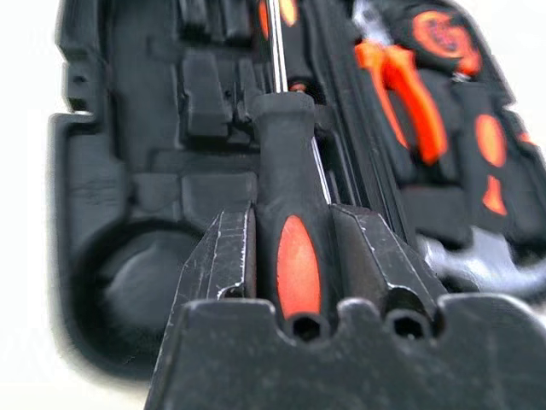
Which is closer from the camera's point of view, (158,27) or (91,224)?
(91,224)

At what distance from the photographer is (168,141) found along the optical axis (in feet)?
0.516

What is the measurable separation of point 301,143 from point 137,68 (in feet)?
0.373

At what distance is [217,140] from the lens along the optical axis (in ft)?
0.533

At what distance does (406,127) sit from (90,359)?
7.59 inches

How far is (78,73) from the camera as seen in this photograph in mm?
145

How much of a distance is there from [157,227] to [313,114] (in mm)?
76

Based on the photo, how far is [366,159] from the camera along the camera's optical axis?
6.72 inches

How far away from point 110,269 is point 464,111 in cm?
22.0

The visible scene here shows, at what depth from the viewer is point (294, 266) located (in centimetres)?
7.6

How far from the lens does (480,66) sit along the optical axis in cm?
24.1

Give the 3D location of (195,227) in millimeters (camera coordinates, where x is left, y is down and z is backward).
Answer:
(30, 10, -138)

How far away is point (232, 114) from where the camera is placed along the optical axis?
0.167 meters

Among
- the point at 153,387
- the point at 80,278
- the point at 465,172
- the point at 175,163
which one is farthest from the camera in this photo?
the point at 465,172

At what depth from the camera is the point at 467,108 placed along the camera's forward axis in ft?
0.710

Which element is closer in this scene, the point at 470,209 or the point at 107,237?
the point at 107,237

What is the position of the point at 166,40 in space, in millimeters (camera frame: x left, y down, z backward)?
(57, -89, -185)

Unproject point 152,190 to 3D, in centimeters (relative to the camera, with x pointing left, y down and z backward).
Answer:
(4.9, -0.5, -14.1)

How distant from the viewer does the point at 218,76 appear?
0.174 meters

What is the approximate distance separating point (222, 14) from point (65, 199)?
14.0cm

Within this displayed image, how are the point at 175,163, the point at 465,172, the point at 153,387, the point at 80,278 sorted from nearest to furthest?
the point at 153,387 < the point at 80,278 < the point at 175,163 < the point at 465,172

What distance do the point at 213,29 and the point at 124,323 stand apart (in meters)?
0.162

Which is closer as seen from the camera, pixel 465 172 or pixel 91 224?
pixel 91 224
